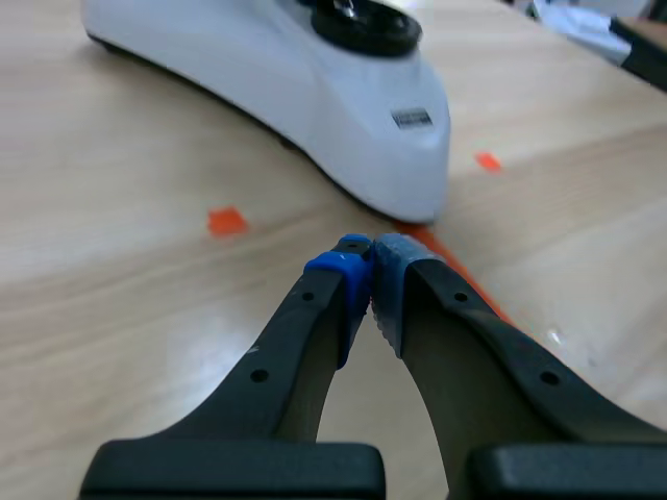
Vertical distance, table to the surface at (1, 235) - 0 in.
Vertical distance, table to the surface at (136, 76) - 0 in.
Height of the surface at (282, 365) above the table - 4 in.
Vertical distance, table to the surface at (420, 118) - 2 in.
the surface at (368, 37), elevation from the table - 3 in.
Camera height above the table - 6 in.
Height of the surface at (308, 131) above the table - 1 in.
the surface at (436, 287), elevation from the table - 4 in.
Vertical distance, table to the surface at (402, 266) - 3 in.
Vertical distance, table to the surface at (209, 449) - 4 in.
